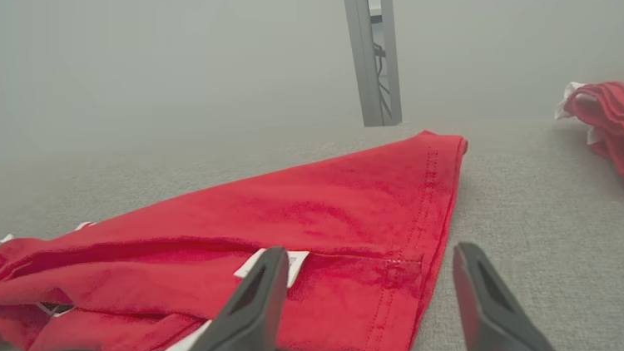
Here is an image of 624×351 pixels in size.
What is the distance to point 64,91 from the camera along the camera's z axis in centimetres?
84.5

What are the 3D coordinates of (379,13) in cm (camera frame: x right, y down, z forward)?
(10.6, -25.4, 64.2)

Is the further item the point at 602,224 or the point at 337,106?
the point at 337,106

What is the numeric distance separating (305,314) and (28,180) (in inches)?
16.68

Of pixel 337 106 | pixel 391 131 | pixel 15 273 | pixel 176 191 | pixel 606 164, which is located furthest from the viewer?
pixel 337 106

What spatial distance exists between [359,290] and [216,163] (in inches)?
9.79

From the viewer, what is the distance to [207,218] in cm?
25.1

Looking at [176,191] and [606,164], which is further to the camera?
[176,191]

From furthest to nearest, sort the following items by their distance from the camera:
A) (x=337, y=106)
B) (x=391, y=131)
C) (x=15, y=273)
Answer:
1. (x=337, y=106)
2. (x=391, y=131)
3. (x=15, y=273)

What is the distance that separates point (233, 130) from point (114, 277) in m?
0.616

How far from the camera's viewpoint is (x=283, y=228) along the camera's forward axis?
24.0 centimetres

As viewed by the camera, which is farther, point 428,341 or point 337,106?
point 337,106

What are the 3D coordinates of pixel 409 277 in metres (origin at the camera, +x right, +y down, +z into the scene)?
(0.045, 0.048, 0.187)

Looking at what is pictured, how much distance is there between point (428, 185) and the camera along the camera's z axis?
0.245 meters

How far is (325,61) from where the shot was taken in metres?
0.691

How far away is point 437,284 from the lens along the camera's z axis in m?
0.202

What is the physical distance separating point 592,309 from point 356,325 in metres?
0.108

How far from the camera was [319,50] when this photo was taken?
0.684 m

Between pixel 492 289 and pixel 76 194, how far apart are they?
0.401m

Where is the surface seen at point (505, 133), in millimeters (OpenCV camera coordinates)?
(173, -38, 353)

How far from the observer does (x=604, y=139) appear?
0.281m

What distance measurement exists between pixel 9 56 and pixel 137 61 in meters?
0.266

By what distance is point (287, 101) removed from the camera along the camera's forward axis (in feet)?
2.444
